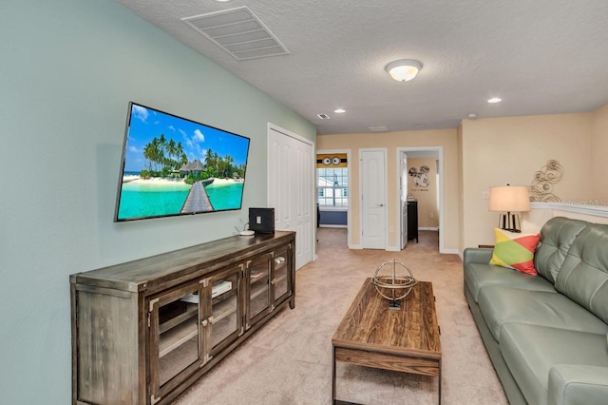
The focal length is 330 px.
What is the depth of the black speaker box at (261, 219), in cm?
336.3
